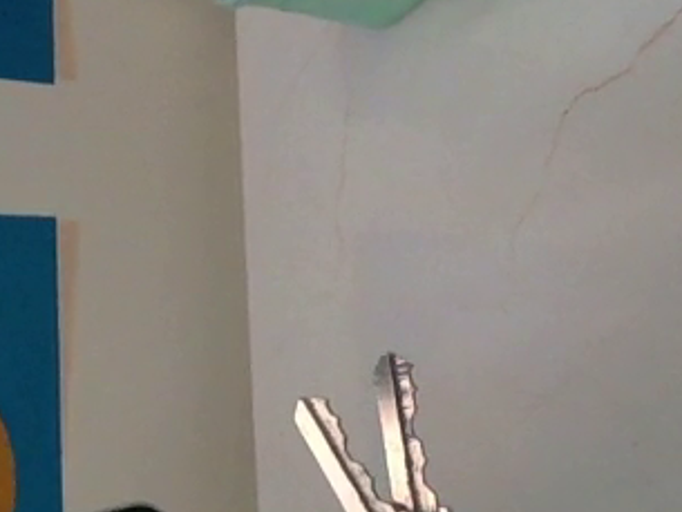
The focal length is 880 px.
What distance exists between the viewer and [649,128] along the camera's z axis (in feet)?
0.952

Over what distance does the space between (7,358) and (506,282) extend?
45.3 cm

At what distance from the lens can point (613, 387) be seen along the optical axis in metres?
0.303

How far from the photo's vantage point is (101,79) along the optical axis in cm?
76.2

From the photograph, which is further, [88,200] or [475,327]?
[88,200]

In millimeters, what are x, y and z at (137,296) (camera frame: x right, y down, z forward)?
(-160, 33, 733)

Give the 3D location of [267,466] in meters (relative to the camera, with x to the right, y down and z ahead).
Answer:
(-0.053, 0.154, 0.652)

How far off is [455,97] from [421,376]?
13.8 centimetres

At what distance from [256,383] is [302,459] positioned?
0.108 meters

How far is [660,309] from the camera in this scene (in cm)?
28.2

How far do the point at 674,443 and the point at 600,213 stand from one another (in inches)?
3.44

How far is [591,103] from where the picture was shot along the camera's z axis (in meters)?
0.319

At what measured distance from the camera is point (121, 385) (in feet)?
2.340

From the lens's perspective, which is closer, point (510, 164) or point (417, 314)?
point (510, 164)

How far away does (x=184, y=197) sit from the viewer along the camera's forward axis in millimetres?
767

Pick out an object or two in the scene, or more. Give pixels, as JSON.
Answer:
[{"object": "key", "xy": [408, 468]}]

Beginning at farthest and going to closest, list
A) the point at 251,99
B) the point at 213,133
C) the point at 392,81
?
the point at 213,133 > the point at 251,99 > the point at 392,81

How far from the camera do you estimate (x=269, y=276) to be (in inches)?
25.68
